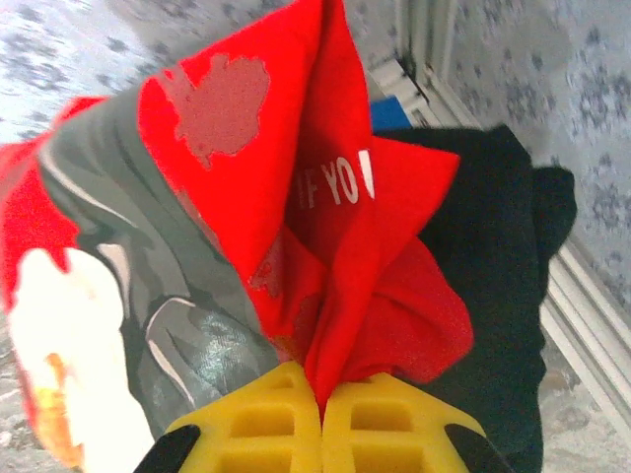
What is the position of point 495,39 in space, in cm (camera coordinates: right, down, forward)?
(14.9, -16.4, 31.8)

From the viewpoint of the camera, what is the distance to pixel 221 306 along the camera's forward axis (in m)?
0.098

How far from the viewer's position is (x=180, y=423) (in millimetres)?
65

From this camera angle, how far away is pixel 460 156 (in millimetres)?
173

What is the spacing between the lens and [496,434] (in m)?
0.177

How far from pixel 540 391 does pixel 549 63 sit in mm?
240

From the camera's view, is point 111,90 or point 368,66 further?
point 368,66

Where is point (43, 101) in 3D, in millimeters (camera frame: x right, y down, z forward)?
(-219, -109, 306)

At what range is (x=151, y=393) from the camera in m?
0.107

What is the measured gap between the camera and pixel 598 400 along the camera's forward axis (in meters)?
0.278

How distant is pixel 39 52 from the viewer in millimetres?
275

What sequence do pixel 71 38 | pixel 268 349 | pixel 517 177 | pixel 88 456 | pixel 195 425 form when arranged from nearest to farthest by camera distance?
pixel 195 425, pixel 268 349, pixel 88 456, pixel 517 177, pixel 71 38

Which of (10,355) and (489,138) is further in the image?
(10,355)

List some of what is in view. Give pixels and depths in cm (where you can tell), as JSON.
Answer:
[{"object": "black t-shirt", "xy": [483, 256], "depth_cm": 17.2}, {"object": "blue t-shirt", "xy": [394, 110], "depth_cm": 31.7}, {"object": "red t-shirt", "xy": [297, 107]}]

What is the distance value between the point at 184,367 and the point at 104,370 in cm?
3.5

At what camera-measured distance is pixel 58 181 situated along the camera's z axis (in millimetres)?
115

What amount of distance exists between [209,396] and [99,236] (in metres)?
0.057

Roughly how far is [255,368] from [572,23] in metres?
0.278
